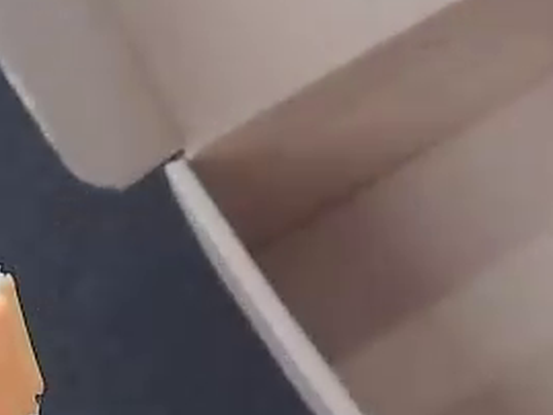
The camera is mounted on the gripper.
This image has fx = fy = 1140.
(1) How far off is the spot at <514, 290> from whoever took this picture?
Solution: About 38.5 centimeters.
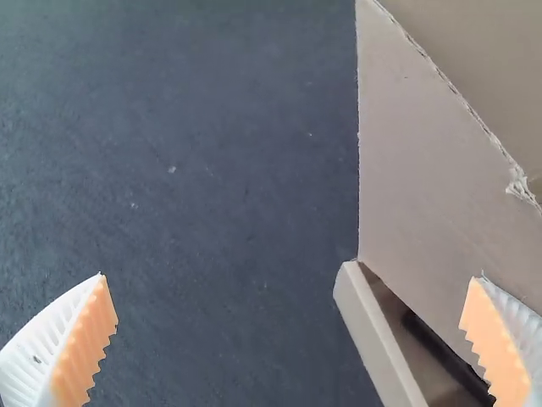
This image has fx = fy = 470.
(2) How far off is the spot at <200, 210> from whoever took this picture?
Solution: About 29.4 centimeters.
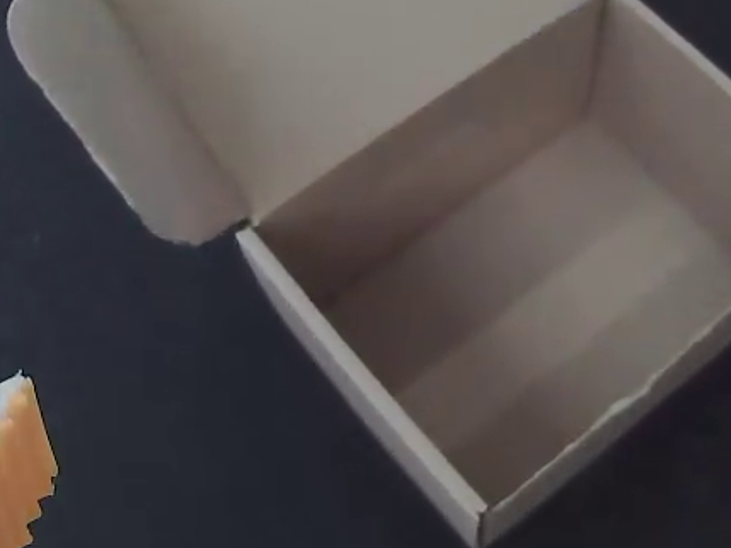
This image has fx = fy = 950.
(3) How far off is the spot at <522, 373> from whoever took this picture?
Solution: About 37.3 centimeters.
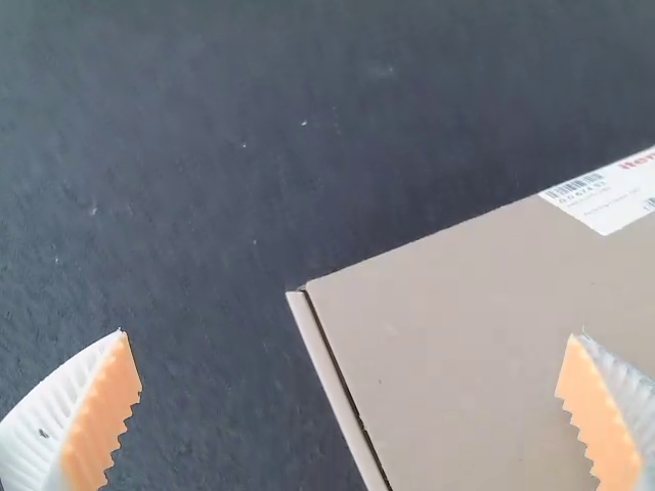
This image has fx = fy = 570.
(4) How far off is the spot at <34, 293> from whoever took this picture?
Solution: About 27.9 centimeters.
